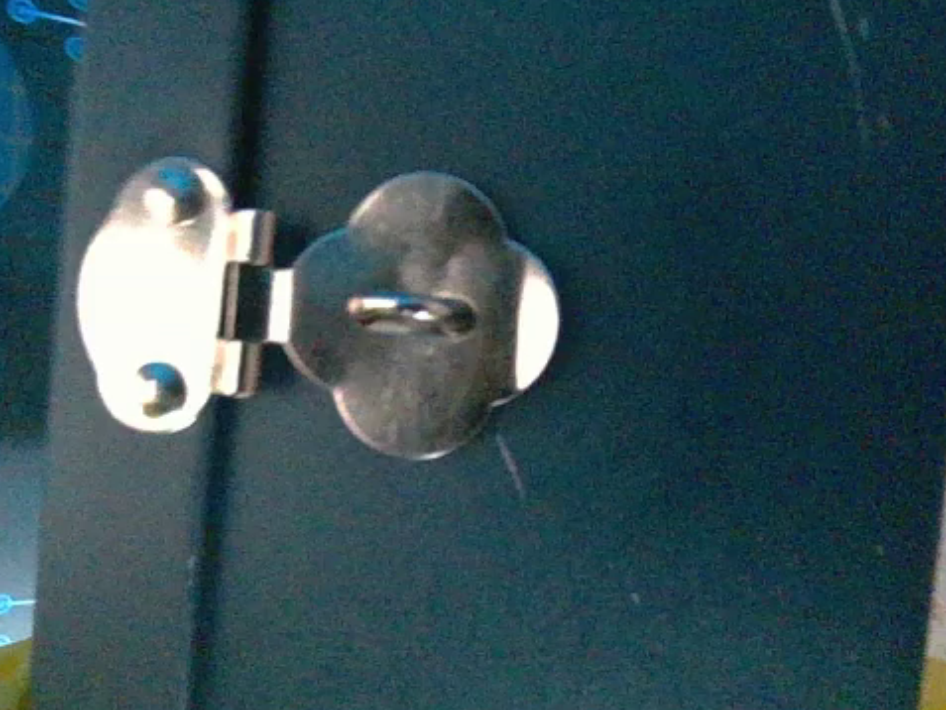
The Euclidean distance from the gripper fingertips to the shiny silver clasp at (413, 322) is 0.055 meters.
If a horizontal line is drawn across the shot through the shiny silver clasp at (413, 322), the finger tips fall below it.
